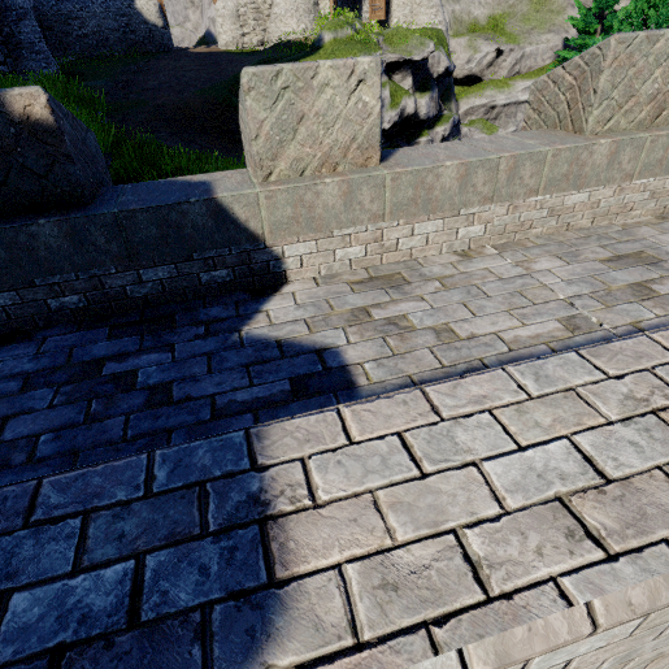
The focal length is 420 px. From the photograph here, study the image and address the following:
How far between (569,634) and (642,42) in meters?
6.00

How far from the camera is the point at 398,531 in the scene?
1265mm

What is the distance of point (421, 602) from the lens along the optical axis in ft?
3.62

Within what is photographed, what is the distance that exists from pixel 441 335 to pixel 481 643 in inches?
116

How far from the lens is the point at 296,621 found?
42.4 inches

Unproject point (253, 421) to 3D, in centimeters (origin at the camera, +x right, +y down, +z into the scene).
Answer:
(-60, 65, 305)

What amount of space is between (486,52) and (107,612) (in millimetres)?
41297

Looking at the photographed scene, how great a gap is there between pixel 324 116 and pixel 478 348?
271cm

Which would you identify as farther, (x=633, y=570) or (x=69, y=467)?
(x=69, y=467)

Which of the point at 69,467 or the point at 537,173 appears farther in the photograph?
the point at 537,173

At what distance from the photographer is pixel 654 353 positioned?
6.17 feet

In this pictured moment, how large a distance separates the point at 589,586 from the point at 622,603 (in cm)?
9

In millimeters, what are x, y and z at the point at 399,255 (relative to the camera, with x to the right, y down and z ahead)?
(768, -935, 4984)

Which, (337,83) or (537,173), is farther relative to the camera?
(537,173)

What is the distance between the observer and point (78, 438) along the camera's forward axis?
298cm

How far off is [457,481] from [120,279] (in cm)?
399

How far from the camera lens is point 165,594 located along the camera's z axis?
3.76ft

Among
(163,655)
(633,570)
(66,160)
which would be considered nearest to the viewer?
(163,655)

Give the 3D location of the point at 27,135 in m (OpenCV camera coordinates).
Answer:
(-2.66, -1.72, 3.60)

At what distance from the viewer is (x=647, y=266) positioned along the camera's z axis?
457 centimetres

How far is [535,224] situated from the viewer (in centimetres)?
529

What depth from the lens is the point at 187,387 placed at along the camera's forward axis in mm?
3386

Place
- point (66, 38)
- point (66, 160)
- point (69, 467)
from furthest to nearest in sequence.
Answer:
point (66, 38) > point (66, 160) > point (69, 467)
